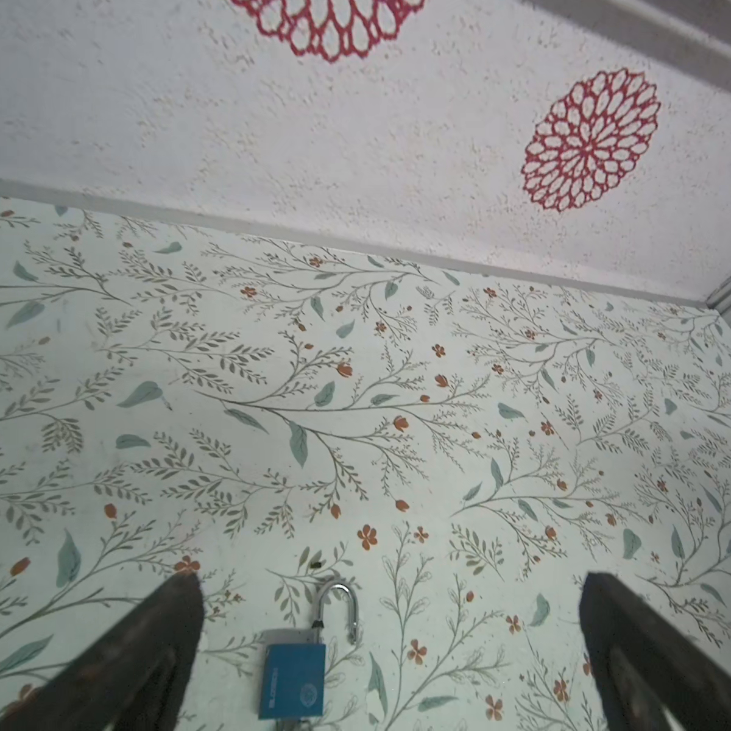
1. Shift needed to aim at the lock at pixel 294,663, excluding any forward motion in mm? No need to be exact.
left: 57 mm, down: 179 mm
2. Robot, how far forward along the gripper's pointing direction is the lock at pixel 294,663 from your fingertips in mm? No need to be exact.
86 mm
